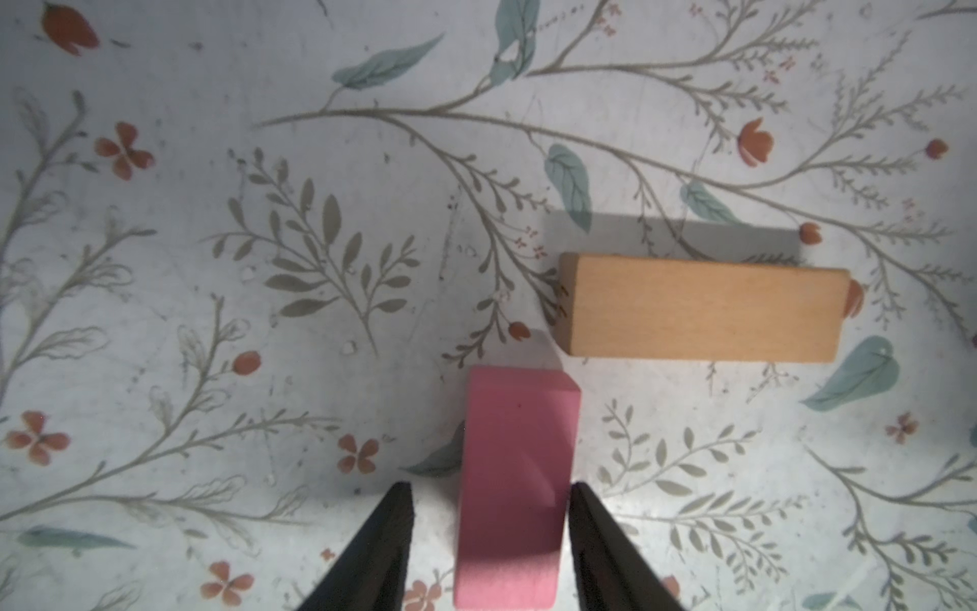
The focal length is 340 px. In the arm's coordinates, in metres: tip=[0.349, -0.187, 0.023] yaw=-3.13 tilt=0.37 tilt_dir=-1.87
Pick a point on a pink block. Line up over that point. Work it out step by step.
Pink block: at (515, 450)
Going straight down, the gripper lands at: (488, 498)
Gap right in the image ≈ 0.006 m
Gap up in the image ≈ 0.017 m
Image right, in the arm's axes = (cos(yaw), sin(yaw)) = (cos(-3.13), sin(-3.13)) = (-1.000, -0.012)
Image up, in the arm's axes = (-sin(yaw), cos(yaw)) = (0.012, -1.000)
Move = gap right × image right + gap up × image up = 0.006 × (-1.000, -0.012) + 0.017 × (0.012, -1.000) = (-0.006, -0.017) m
Goal = tip + move = (0.349, -0.187) + (-0.006, -0.017) = (0.343, -0.204) m
Length of the move = √((-0.006)² + (-0.017)²) = 0.018 m
Lined up already (within 0.02 m)? 0.018 < 0.02, so yes
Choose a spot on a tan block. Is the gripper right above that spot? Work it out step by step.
Tan block: at (703, 309)
Going straight down, the gripper lands at: (488, 498)
Gap right in the image ≈ 0.056 m
Gap up in the image ≈ 0.049 m
Image right, in the arm's axes = (cos(yaw), sin(yaw)) = (cos(-3.13), sin(-3.13)) = (-1.000, -0.012)
Image up, in the arm's axes = (-sin(yaw), cos(yaw)) = (0.012, -1.000)
Move = gap right × image right + gap up × image up = 0.056 × (-1.000, -0.012) + 0.049 × (0.012, -1.000) = (-0.055, -0.050) m
Goal = tip + move = (0.349, -0.187) + (-0.055, -0.050) = (0.294, -0.237) m
Length of the move = √((-0.055)² + (-0.050)²) = 0.074 m
Lined up (within 0.02 m)? 0.074 ≥ 0.02, so no
